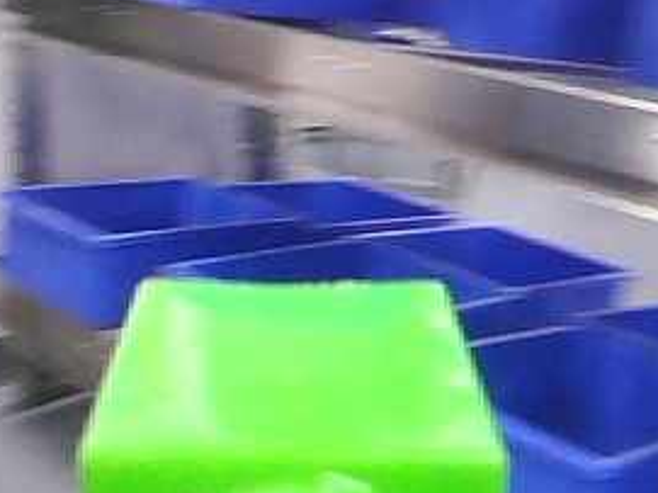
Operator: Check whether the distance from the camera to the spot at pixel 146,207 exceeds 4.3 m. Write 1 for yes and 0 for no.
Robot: 0
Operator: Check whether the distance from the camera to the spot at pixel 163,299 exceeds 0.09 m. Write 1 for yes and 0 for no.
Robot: 1
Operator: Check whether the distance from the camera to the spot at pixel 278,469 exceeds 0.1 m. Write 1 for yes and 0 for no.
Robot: 0
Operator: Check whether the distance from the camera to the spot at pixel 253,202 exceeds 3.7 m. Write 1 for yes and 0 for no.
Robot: 0
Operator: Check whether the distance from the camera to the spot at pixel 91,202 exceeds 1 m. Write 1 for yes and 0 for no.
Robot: 1
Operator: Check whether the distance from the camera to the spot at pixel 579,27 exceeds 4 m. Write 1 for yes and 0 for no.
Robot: 0
